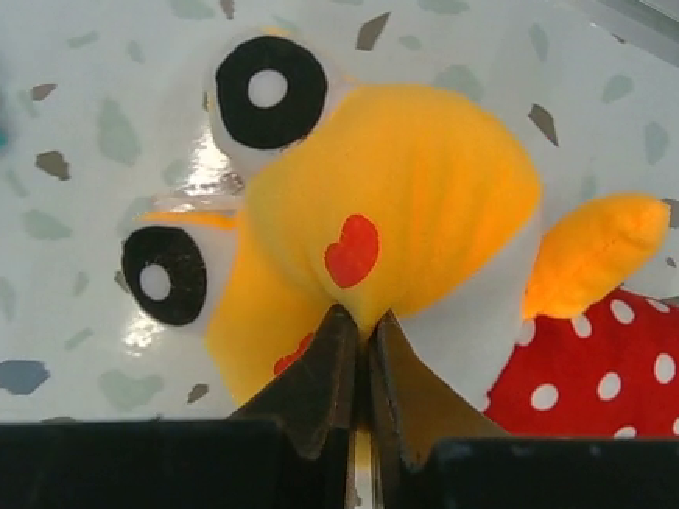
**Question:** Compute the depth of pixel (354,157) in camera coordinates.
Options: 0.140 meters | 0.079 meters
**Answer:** 0.140 meters

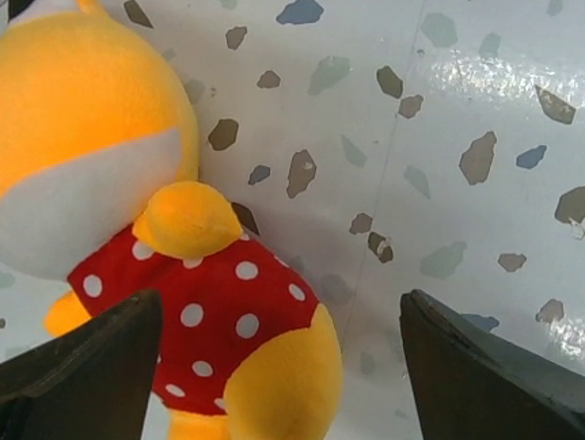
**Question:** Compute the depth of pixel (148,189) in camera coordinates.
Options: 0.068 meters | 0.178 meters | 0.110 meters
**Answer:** 0.178 meters

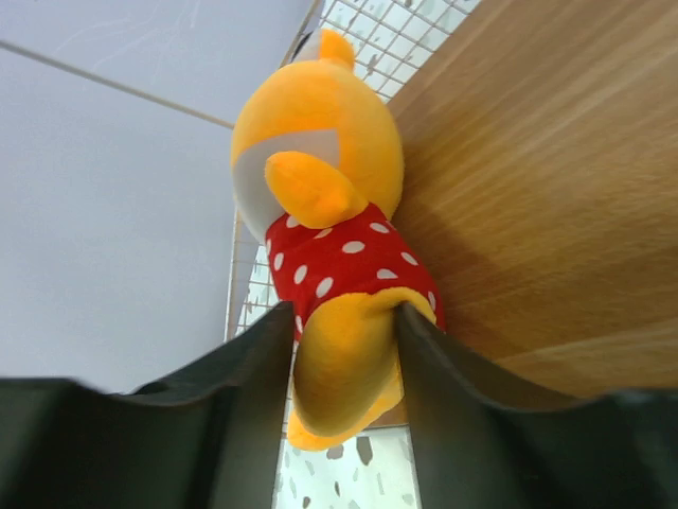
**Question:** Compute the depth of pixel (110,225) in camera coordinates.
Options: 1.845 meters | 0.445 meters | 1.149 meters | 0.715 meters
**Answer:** 0.445 meters

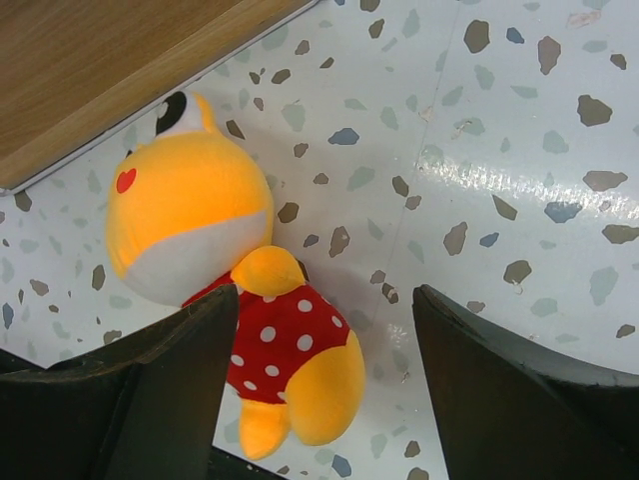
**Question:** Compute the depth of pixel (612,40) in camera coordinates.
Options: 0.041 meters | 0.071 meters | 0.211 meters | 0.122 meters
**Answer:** 0.211 meters

